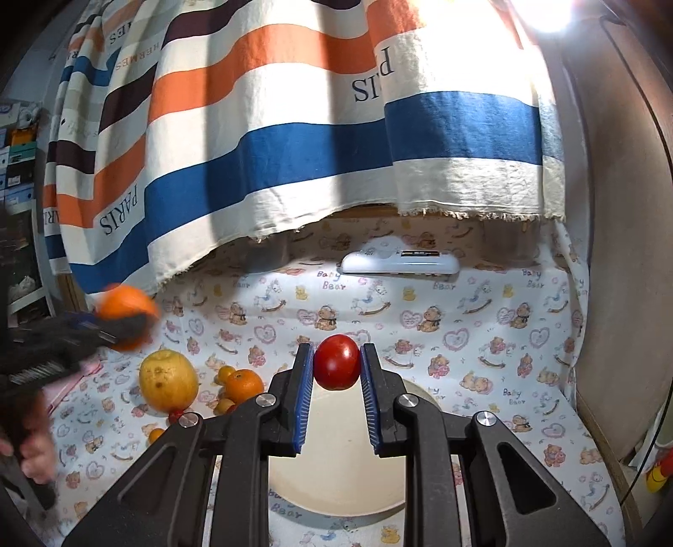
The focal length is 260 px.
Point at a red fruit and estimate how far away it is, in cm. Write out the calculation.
Pixel: (337, 354)
Edge pixels: (336, 334), (336, 390)
Apparent size = 390 - 334 = 56 px
Actual size ≈ 2.6 cm
Distance = focal length × actual size / apparent size = 260 × 2.6 / 56 = 12.1 cm
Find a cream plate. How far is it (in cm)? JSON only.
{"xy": [337, 477], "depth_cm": 18.8}
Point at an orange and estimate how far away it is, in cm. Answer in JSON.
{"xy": [244, 384], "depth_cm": 28.6}
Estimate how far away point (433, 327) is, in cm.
30.7
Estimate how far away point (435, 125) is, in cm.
18.4
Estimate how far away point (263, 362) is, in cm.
36.7
